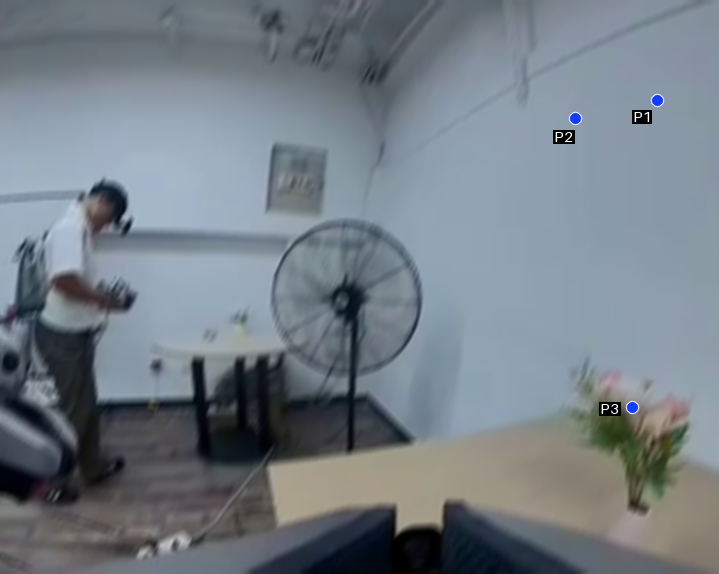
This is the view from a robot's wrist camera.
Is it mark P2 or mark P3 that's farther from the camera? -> mark P2
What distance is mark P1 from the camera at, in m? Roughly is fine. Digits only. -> 0.8
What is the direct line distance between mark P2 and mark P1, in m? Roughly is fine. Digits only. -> 0.3
